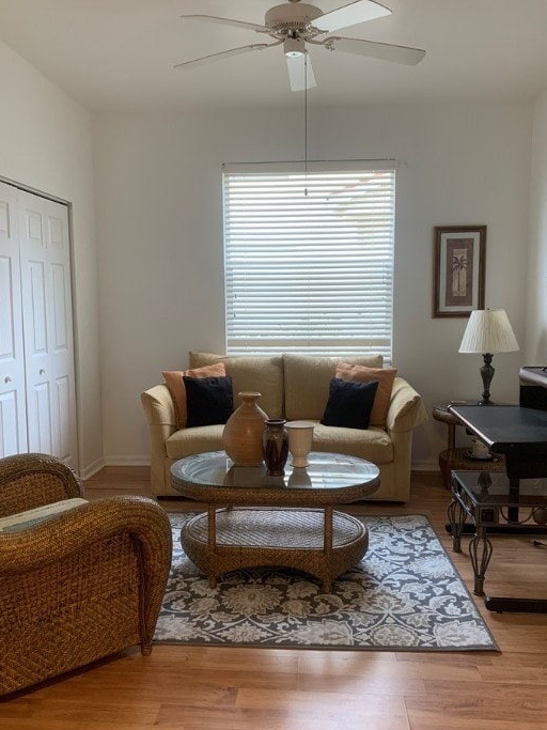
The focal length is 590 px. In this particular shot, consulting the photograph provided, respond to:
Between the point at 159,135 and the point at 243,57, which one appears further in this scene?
the point at 159,135

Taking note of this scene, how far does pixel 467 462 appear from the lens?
4122 mm

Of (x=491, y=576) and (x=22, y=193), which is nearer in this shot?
(x=491, y=576)

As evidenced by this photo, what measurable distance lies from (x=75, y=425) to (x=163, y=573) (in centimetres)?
257

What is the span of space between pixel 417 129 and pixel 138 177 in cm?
221

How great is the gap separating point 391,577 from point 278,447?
0.85 metres

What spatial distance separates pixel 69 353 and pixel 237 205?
5.73 ft

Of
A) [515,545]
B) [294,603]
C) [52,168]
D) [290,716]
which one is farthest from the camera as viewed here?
[52,168]

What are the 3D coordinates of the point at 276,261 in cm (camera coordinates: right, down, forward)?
(2, -84, 476)

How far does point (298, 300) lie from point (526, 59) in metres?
2.22

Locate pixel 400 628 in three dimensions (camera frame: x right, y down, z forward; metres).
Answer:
(0.52, 1.09, 2.42)

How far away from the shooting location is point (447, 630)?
7.89 ft

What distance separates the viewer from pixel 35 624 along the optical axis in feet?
6.41

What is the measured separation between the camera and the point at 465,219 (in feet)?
15.0

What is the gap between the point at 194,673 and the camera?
7.00 feet

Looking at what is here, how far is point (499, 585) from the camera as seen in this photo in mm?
2787

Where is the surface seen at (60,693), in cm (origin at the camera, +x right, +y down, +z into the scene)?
(-74, 114, 202)

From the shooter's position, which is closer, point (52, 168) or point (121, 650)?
point (121, 650)

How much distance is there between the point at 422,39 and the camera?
3379 millimetres

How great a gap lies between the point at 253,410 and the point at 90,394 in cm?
218

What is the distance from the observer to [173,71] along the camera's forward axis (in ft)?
12.6

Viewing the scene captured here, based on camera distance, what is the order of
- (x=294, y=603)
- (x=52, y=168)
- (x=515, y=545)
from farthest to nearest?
1. (x=52, y=168)
2. (x=515, y=545)
3. (x=294, y=603)

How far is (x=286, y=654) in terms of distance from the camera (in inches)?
88.5
